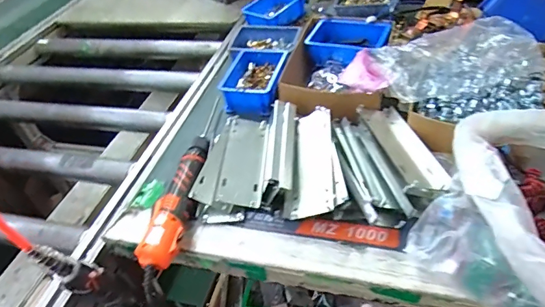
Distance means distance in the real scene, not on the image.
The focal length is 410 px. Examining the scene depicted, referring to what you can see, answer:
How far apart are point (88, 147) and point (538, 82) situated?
1.153 meters

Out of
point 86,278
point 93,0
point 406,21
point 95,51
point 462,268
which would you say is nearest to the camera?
point 462,268

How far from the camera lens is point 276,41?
0.869 metres

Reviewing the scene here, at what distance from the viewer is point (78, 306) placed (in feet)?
1.816

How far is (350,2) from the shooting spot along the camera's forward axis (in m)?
0.941

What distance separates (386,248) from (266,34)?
1.809ft

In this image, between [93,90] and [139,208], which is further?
[93,90]

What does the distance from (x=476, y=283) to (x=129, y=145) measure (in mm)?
933

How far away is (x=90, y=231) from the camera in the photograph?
24.79 inches

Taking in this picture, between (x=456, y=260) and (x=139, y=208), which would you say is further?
(x=139, y=208)

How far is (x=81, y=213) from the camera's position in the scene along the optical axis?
949 mm

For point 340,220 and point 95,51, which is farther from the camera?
point 95,51

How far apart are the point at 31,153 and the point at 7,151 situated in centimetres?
5.6

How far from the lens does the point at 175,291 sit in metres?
1.252

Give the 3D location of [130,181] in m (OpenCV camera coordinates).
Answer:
(-0.240, 0.047, 0.687)

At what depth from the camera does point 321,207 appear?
1.729 ft

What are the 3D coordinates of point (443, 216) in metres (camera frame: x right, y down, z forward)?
(0.211, 0.077, 0.497)

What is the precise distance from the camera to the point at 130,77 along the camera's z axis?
38.35 inches

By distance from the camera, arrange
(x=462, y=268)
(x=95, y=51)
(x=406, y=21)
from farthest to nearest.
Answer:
(x=95, y=51), (x=406, y=21), (x=462, y=268)

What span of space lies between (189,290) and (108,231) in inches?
29.43

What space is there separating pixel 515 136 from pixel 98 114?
2.486ft

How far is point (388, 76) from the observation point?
648mm

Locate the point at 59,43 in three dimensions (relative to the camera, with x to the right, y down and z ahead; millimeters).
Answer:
(-594, -307, 1141)
